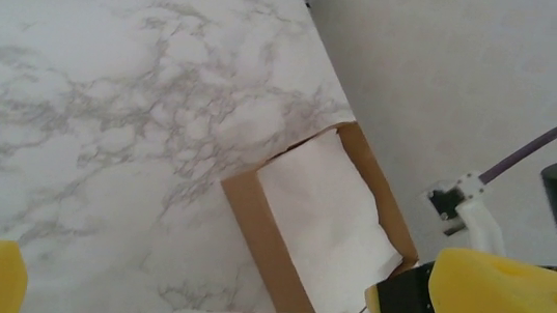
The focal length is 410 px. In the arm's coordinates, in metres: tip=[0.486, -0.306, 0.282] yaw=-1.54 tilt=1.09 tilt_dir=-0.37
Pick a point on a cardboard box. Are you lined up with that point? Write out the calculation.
Cardboard box: pixel (243, 188)
Where the gripper would land if lowered straight down: (7, 304)
Offset right in the picture ~ 0.192 m
Offset up in the picture ~ 0.119 m
Picture right, in the arm's axes = (cos(yaw), sin(yaw)) = (cos(-1.54), sin(-1.54)) = (0.031, -1.000)
Picture up, in the arm's axes = (-sin(yaw), cos(yaw)) = (1.000, 0.031)
Move = offset right * picture right + offset up * picture up = 0.192 * (0.031, -1.000) + 0.119 * (1.000, 0.031) = (0.125, -0.188) m
Target = tip + move = (0.486, -0.306) + (0.125, -0.188) = (0.611, -0.494) m
Distance to move = sqrt(0.125**2 + (-0.188)**2) = 0.226 m
Lined up (within 0.02 m)? 0.226 >= 0.02, so no
